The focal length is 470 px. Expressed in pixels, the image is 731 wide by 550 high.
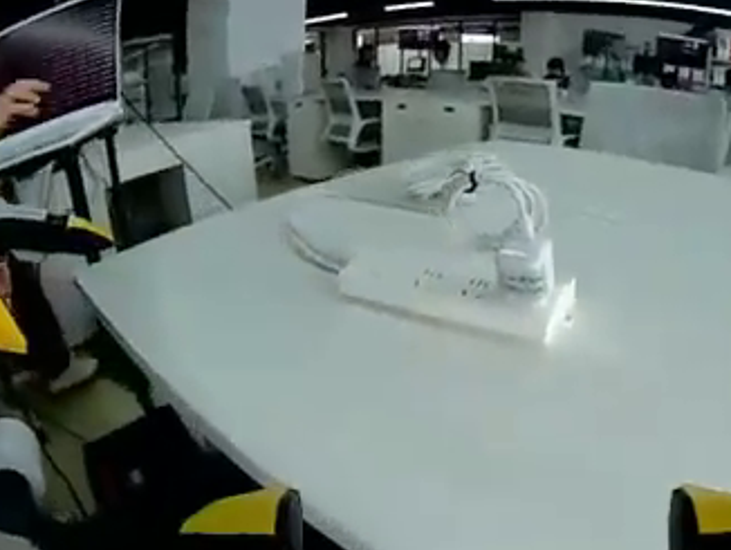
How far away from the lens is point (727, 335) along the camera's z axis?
319mm

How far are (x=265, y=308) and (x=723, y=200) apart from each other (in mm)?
831

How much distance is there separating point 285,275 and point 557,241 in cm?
32.4

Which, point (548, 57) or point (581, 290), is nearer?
point (581, 290)

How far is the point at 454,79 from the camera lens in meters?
4.244

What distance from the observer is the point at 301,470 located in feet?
0.836

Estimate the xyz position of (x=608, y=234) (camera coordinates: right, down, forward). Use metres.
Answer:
(0.314, -0.056, 0.559)

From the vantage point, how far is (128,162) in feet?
6.324

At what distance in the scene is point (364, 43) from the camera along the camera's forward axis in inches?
205.61

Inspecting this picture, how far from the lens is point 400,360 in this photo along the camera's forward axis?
0.347 metres

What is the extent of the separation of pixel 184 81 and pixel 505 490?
6028mm

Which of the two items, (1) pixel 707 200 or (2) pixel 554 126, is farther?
(2) pixel 554 126

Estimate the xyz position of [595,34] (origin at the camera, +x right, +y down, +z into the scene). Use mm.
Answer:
(2401, -2760, 4372)

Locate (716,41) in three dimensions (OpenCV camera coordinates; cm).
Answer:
(369.4, -273.7, 374.1)

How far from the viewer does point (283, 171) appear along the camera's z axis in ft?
14.502

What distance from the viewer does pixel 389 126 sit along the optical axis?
3.296 m

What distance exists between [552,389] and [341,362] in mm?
154

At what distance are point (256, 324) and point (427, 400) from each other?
18.3 centimetres

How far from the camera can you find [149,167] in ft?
6.550

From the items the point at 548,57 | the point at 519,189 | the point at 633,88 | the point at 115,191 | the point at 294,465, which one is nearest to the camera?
the point at 294,465

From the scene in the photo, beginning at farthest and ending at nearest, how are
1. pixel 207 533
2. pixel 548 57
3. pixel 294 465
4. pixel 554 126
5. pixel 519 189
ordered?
pixel 548 57 → pixel 554 126 → pixel 519 189 → pixel 294 465 → pixel 207 533

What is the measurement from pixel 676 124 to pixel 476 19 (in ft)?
14.059

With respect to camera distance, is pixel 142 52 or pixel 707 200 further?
pixel 142 52
